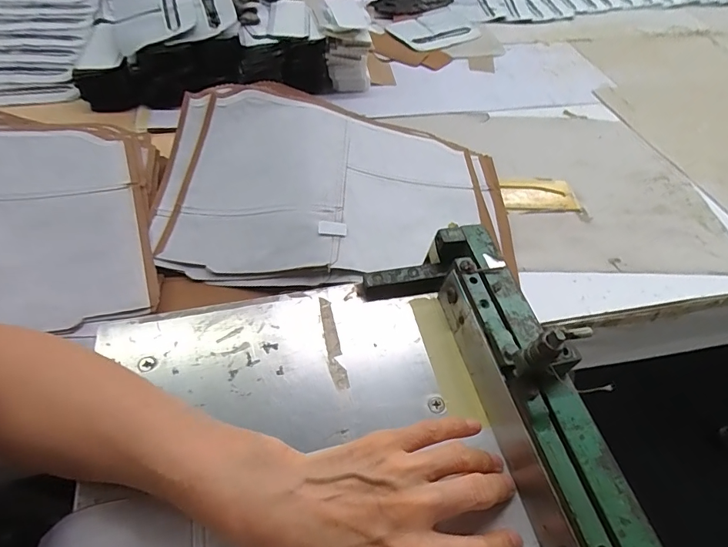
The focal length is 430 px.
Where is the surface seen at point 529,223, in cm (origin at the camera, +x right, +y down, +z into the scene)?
(23.2, -7.1, 60.5)

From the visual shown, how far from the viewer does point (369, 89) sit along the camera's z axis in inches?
31.37

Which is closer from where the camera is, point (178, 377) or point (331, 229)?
point (178, 377)

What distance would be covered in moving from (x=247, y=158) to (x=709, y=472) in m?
1.470

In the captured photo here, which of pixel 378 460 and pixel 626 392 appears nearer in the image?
pixel 378 460

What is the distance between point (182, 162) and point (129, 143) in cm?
8.5

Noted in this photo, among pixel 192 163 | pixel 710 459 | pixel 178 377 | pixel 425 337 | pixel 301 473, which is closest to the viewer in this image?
pixel 301 473

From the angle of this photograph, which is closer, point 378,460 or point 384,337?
point 378,460

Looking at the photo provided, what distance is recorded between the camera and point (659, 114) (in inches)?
32.70

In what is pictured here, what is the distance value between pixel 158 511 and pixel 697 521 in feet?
4.979

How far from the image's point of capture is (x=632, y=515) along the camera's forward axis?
9.66 inches

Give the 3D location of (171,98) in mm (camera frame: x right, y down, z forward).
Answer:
(-308, -281, 692)

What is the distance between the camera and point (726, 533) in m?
1.169

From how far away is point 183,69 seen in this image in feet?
2.217

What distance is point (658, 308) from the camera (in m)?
0.537

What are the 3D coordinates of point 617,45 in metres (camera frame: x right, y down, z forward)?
(0.609, -0.548, 1.036)

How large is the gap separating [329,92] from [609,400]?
1351 millimetres

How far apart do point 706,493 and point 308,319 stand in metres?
1.440

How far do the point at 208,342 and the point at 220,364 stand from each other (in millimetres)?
21

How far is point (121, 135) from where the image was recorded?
1.994ft

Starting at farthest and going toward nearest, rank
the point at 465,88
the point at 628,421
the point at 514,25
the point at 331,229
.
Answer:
1. the point at 628,421
2. the point at 514,25
3. the point at 465,88
4. the point at 331,229

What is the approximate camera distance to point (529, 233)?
58.8 cm

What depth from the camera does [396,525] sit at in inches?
8.66
